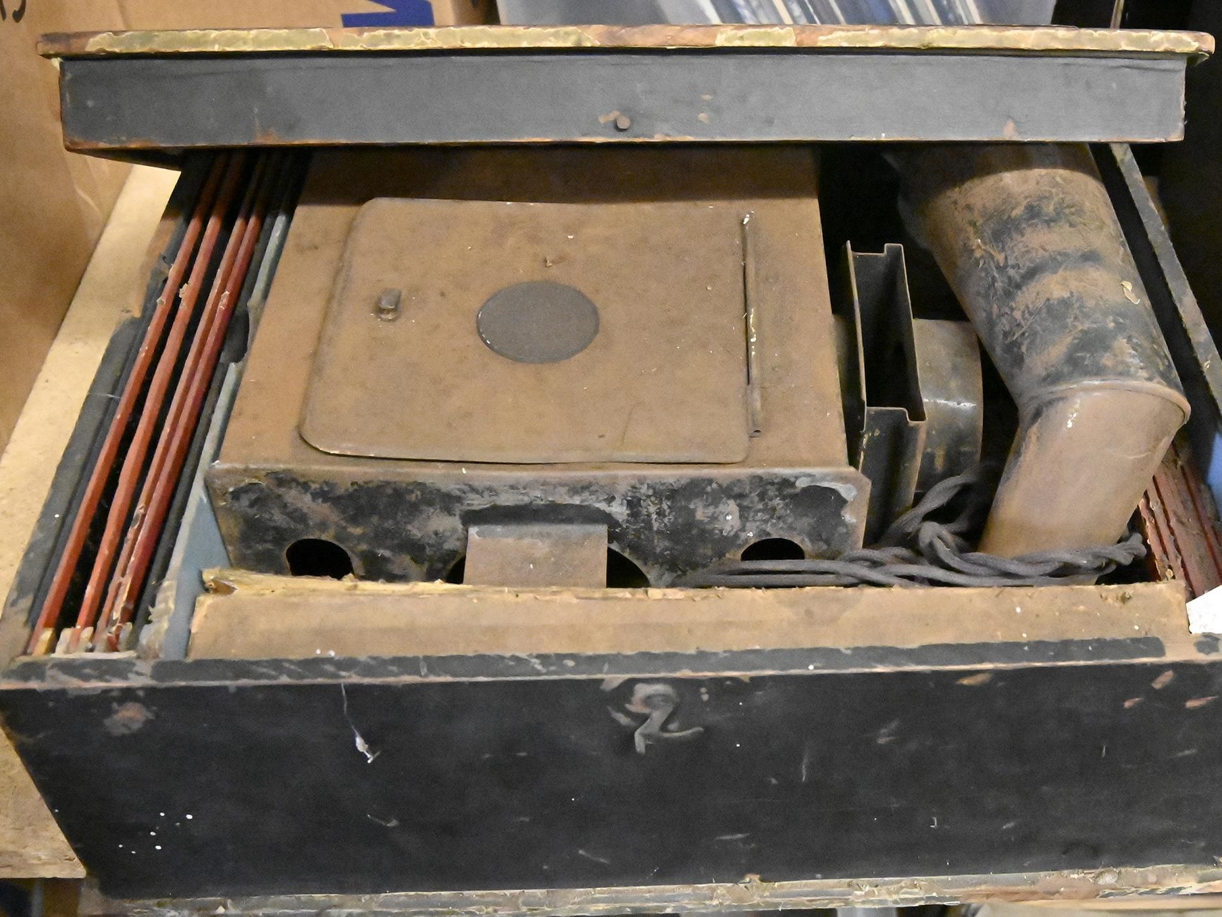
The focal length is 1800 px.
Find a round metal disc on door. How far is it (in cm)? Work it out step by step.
Position in the image: (538, 322)
Endpoints: (478, 322), (598, 321)
Size in the image = √((598 - 478)² + (322 - 321)²) = 120 px
Physical size ≈ 4.5 cm
Depth = focal length × physical size / size in the image = 1800 × 4.5 / 120 = 67.5 cm
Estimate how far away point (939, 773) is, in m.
0.617
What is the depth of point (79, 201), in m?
0.892
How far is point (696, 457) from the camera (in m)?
0.630
